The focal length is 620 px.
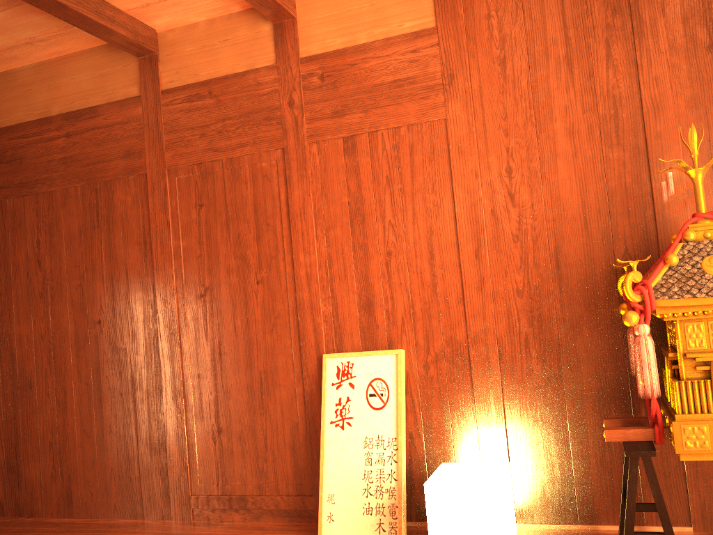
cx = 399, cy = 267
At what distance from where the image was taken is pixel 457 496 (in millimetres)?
2236

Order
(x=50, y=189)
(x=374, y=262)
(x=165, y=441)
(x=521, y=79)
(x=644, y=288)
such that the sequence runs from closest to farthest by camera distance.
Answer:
(x=644, y=288) < (x=521, y=79) < (x=374, y=262) < (x=165, y=441) < (x=50, y=189)

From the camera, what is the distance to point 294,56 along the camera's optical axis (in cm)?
298

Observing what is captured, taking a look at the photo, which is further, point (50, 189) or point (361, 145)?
point (50, 189)

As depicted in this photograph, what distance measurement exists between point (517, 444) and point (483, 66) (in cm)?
164

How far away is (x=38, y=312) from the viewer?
3.43m

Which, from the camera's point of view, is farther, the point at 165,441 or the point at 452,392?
the point at 165,441

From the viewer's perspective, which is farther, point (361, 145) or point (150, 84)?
point (150, 84)

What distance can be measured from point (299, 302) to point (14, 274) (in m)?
1.80

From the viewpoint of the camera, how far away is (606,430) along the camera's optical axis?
2119mm

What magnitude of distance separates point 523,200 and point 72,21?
2.20m

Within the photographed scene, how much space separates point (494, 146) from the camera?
2678mm

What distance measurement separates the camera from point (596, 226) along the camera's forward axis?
8.33ft

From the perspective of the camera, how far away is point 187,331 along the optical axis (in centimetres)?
313

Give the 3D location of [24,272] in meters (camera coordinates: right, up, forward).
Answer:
(-2.11, -0.03, 3.47)

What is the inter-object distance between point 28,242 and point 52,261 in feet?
0.67

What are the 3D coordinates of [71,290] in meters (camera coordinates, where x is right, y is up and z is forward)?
(-1.79, -0.12, 3.37)

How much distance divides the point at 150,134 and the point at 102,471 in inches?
71.1

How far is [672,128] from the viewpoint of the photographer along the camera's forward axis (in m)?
2.45

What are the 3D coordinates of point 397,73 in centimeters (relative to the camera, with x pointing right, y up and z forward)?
(-1, 89, 281)

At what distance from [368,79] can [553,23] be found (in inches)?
33.5

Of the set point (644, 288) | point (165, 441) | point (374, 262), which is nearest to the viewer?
point (644, 288)

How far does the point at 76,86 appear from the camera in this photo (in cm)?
339
